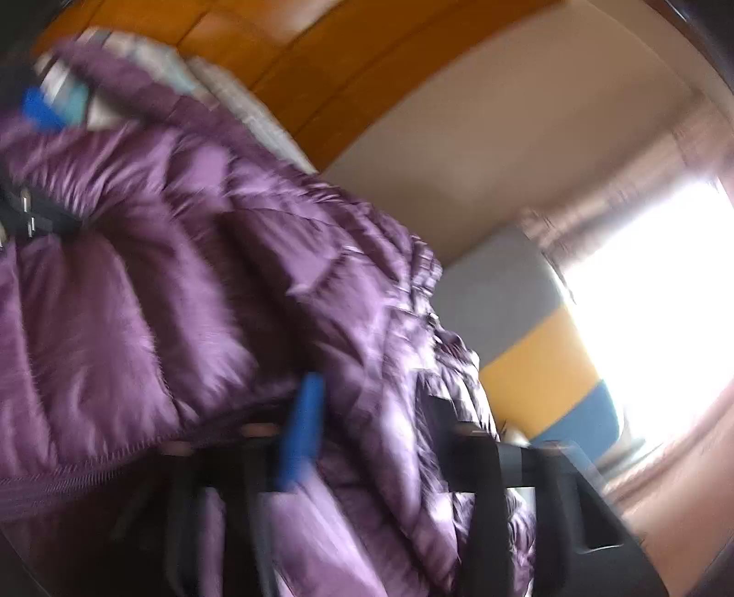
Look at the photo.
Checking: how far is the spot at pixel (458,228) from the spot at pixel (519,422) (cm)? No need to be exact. 92 centimetres
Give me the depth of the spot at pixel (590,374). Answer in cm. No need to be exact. 86 centimetres
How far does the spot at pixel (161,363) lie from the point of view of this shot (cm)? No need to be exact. 10 centimetres
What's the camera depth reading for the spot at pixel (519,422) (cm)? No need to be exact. 93 centimetres
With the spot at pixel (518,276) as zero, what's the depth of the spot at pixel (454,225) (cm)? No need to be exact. 35 centimetres
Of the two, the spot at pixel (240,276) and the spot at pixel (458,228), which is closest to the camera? the spot at pixel (240,276)
